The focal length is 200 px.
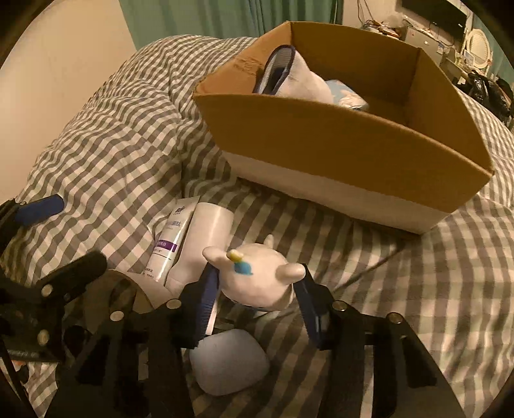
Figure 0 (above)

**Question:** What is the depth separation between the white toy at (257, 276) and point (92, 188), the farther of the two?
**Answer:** Around 3.7 cm.

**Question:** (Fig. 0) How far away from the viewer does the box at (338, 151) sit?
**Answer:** Around 9.3 cm.

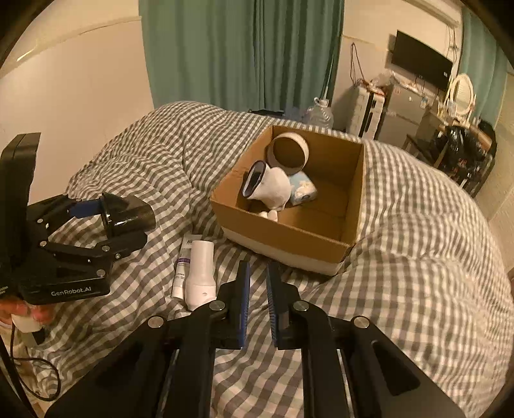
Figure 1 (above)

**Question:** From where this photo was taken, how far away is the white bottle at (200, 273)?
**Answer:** Around 26.2 cm.

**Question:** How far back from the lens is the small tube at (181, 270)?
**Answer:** Around 27.5 cm.

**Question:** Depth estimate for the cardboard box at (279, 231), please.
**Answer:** Around 22.2 cm.

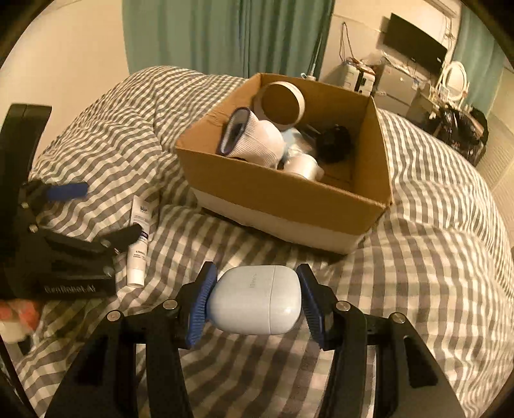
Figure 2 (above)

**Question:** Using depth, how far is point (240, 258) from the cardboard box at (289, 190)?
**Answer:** Around 8.8 cm.

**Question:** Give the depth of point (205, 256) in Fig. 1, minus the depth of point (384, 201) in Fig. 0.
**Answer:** 16.8 cm.

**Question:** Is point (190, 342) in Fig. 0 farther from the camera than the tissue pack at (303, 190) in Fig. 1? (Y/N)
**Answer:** N.

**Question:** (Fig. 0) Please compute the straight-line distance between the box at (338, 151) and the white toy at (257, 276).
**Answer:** Around 7.7 cm.

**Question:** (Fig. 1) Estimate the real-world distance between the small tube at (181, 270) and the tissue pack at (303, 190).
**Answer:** Around 24.9 cm.

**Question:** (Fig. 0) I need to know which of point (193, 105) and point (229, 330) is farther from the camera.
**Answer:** Point (193, 105).

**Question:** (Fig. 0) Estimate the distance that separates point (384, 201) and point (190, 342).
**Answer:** Around 12.8 cm.

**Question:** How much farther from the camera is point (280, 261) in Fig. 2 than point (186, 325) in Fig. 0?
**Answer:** 13.8 cm.

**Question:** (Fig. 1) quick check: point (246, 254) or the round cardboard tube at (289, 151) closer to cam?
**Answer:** Point (246, 254).

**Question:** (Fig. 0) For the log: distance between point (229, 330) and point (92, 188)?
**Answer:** Around 17.3 cm.

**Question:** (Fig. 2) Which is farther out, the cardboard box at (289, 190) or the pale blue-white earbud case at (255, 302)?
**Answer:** The cardboard box.

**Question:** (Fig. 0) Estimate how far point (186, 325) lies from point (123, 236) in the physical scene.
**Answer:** Around 11.5 cm.

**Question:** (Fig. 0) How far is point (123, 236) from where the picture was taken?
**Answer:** Around 13.9 cm.

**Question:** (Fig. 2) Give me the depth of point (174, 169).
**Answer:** Around 28.9 cm.

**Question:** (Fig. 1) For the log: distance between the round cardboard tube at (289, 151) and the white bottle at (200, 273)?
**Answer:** Around 28.4 cm.

